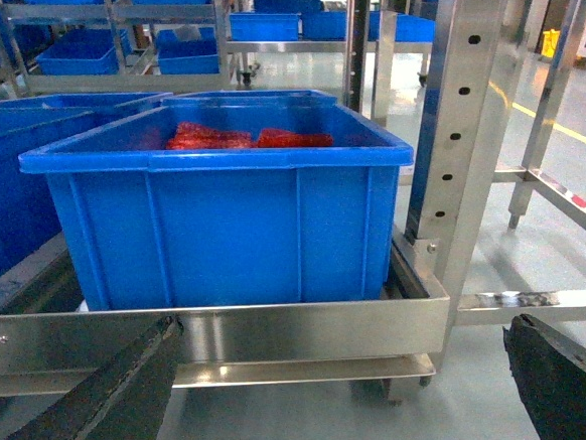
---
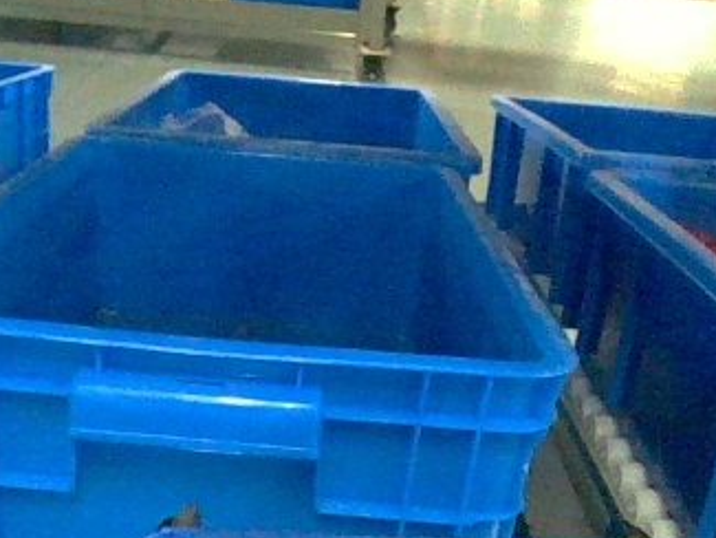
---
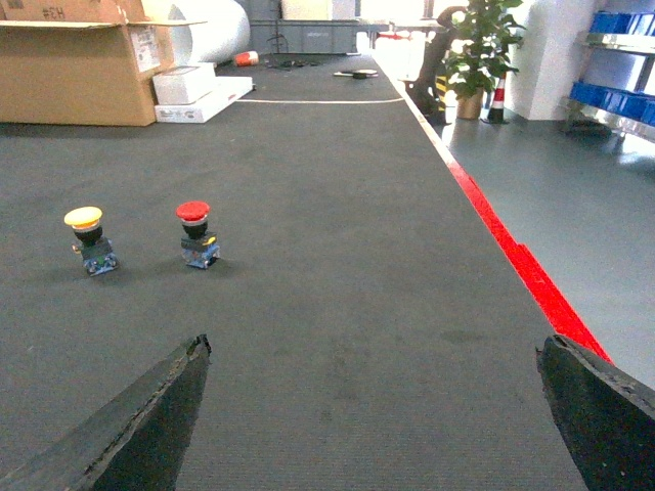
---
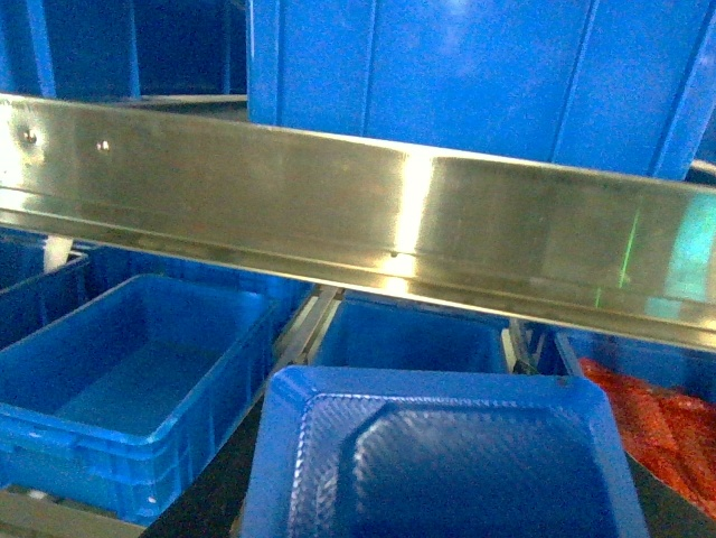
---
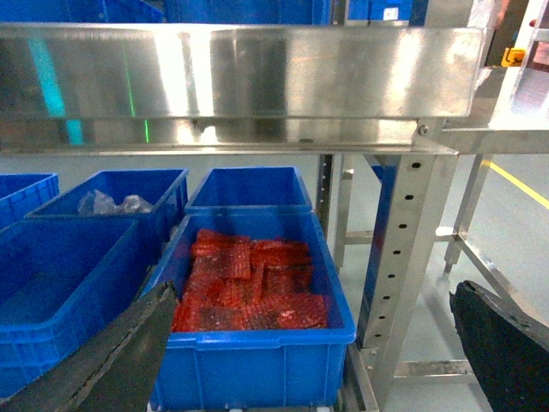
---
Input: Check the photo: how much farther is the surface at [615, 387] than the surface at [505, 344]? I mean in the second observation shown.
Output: 22.7 centimeters
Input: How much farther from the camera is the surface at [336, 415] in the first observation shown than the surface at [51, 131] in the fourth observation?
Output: 37.9 centimeters
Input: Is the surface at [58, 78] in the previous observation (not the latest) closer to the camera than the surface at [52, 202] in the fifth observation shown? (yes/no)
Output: Yes
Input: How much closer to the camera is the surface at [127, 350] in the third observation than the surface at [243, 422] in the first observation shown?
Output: 28.0 centimeters
